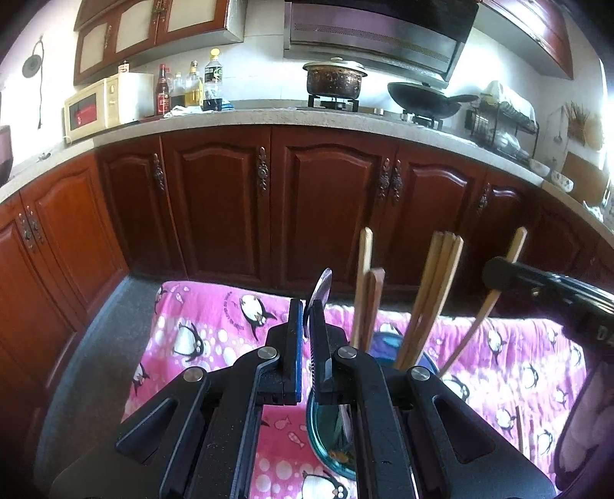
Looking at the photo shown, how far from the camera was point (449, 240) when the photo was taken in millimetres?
146

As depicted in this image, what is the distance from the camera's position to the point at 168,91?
0.780 meters

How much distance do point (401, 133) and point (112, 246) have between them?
4.260 feet

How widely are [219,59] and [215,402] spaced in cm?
142.7

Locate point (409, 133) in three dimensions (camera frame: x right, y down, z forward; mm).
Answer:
(326, -364, 614)

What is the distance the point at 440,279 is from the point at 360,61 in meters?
1.237

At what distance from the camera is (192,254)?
3.071 ft

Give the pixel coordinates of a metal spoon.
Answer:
[320,291]

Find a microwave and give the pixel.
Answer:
[103,103]

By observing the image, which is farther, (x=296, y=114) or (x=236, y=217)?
(x=236, y=217)

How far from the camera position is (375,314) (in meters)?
0.162

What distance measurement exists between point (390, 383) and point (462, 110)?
1553 millimetres

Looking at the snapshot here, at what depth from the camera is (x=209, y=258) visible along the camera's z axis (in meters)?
0.947

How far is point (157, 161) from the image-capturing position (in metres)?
0.692

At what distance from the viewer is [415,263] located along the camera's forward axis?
919mm

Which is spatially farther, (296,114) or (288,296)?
(288,296)

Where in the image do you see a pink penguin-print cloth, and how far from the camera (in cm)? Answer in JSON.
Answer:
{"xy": [215, 318], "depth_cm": 29.4}

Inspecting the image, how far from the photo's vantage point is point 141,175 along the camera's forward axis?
72.2cm

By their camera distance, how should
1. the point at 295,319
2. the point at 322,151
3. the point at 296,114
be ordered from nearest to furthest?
the point at 295,319 < the point at 296,114 < the point at 322,151

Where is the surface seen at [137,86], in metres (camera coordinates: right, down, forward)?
(-0.846, -0.838, 0.750)

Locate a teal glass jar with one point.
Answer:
(326,449)
